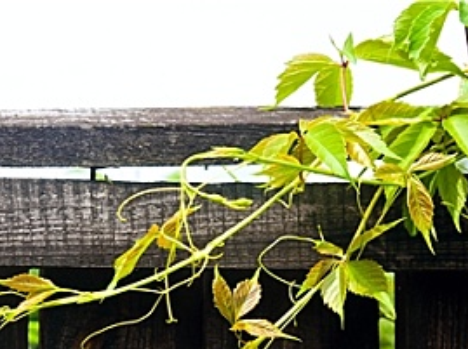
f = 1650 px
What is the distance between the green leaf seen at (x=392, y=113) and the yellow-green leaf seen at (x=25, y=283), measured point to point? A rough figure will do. Around 28 centimeters.
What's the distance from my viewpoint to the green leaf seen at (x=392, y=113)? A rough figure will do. Around 115 centimeters.
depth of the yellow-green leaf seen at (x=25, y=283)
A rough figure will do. Around 115 centimeters.
